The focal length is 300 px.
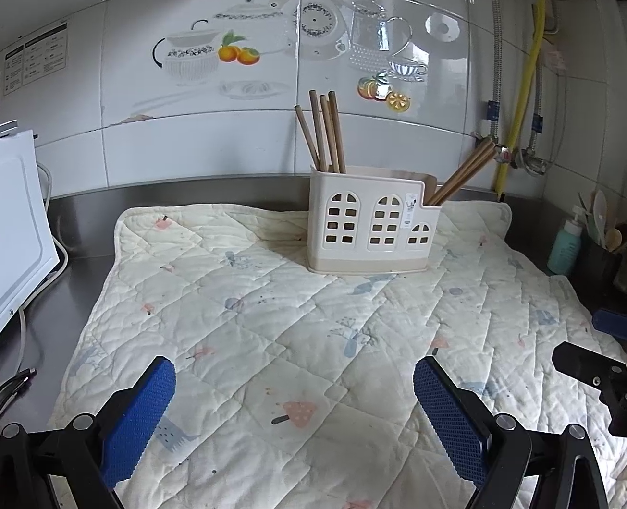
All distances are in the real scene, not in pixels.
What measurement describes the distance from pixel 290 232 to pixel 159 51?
378 mm

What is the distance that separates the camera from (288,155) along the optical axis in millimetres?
468

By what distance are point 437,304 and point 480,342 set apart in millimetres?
82

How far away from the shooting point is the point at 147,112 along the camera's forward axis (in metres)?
0.381

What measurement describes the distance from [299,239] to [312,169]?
14.2 cm

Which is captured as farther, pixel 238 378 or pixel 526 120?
pixel 526 120

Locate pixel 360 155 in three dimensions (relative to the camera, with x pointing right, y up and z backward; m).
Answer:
(0.083, 0.172, -0.490)

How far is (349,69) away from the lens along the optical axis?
0.417 meters

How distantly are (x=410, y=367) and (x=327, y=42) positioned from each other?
47.4 centimetres

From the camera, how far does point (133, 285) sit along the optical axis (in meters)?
0.350

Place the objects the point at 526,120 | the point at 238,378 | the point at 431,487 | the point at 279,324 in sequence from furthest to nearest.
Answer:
the point at 526,120, the point at 279,324, the point at 238,378, the point at 431,487

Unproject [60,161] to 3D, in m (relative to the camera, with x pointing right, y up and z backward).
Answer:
(-0.446, 0.180, -0.366)

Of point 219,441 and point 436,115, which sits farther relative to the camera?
point 436,115

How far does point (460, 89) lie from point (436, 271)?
358mm

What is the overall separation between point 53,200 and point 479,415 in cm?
62.9

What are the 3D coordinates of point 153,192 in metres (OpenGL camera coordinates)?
(-0.259, 0.105, -0.427)

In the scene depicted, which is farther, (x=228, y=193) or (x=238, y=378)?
(x=228, y=193)

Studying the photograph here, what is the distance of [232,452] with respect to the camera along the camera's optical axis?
0.174m

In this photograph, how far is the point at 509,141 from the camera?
508 mm

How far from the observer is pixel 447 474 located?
161 millimetres

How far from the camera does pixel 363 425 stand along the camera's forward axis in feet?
0.675

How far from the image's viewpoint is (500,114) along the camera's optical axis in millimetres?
490

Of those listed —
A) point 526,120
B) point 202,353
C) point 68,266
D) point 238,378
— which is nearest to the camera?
point 238,378
